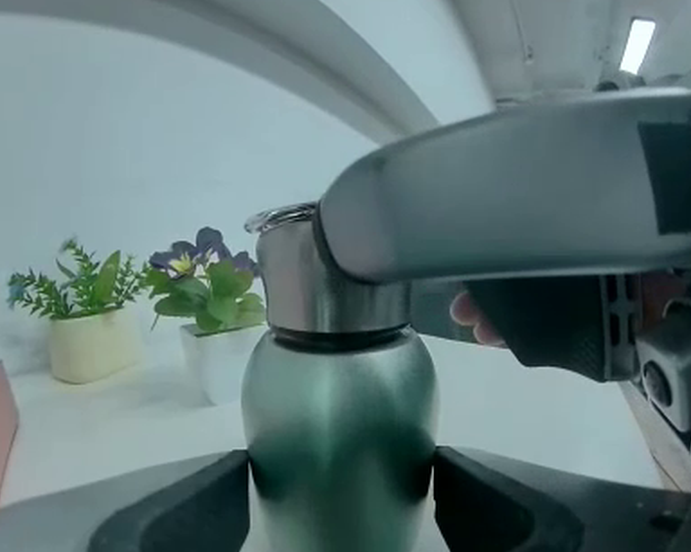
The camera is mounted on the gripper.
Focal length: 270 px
- Distance of the point at (168, 387) from the lens?
A. 24.1 centimetres
B. 14.0 centimetres
- A
- I want to know how far the point at (265, 353) is from the camera.
A. 7.2 centimetres
B. 3.8 centimetres
- A
- Which is farther from the spot the photo was taken from, the point at (99, 387) or the point at (459, 164)?
A. the point at (99, 387)
B. the point at (459, 164)
- A
